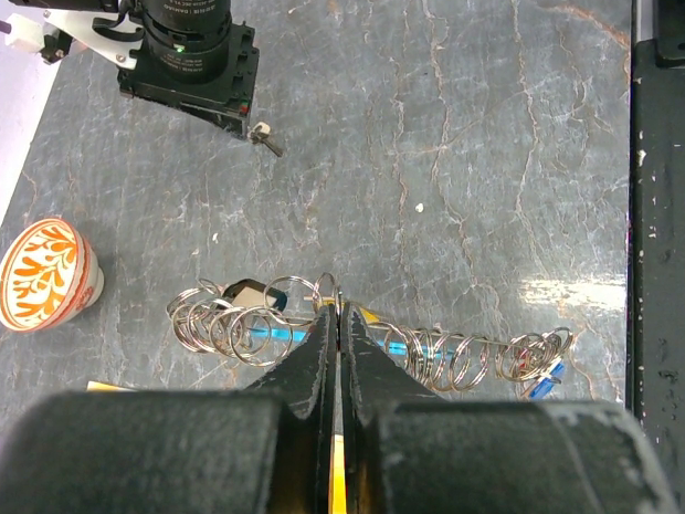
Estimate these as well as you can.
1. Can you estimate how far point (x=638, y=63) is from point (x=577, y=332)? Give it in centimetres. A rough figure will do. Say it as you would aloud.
Twenty-one centimetres
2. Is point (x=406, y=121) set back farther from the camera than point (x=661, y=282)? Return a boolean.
True
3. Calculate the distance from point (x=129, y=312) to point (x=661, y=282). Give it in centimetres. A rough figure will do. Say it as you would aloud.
Forty-six centimetres
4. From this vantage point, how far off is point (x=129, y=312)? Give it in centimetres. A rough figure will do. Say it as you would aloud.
Forty-four centimetres
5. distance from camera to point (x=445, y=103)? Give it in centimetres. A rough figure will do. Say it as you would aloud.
Thirty-eight centimetres
